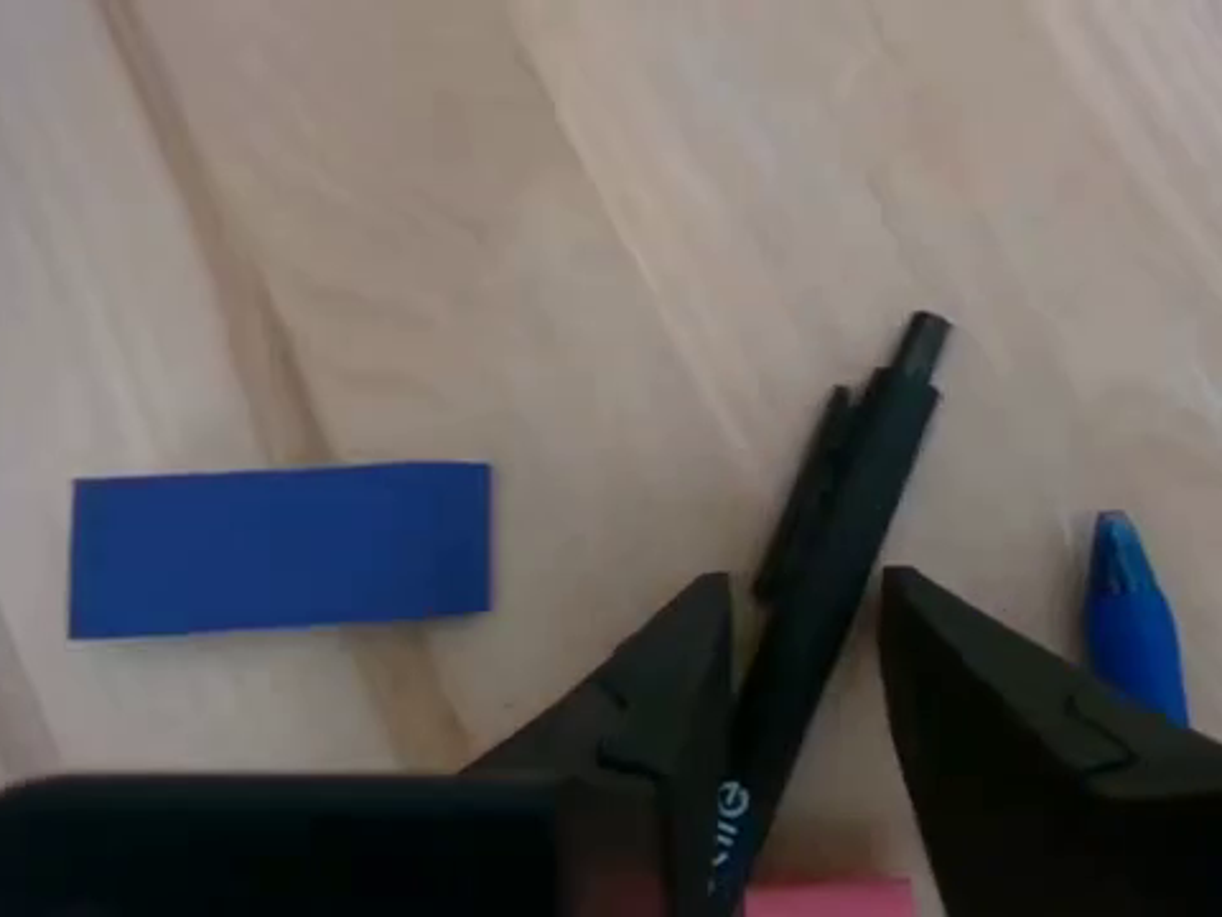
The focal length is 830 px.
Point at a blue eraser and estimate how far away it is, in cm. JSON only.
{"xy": [281, 546], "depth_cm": 9.4}
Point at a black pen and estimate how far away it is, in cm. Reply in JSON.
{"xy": [833, 551], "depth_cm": 9.6}
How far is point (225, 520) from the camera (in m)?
0.10
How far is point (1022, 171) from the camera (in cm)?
10.4
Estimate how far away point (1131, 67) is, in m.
0.11
